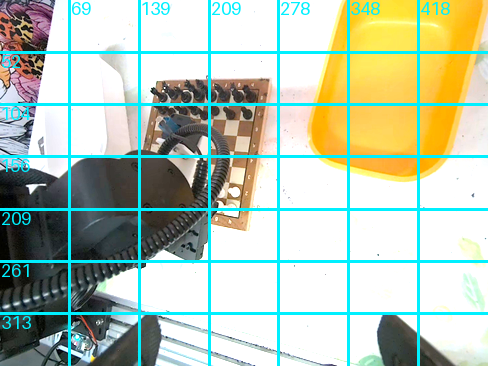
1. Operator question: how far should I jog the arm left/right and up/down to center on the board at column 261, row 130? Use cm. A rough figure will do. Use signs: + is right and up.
(-1, 1)
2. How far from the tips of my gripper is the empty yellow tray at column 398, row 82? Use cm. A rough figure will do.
36
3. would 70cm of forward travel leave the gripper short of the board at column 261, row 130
No
